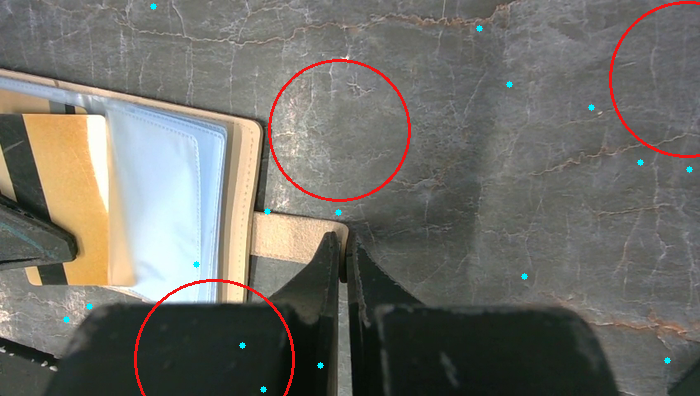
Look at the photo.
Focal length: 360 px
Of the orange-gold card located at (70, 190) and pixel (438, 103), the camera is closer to pixel (438, 103).
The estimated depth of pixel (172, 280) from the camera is 17 centimeters.
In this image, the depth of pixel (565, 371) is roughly 3 centimeters.
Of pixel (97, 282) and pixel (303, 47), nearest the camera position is pixel (303, 47).
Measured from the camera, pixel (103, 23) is 15 centimeters away.
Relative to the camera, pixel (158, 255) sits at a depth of 17 centimeters.
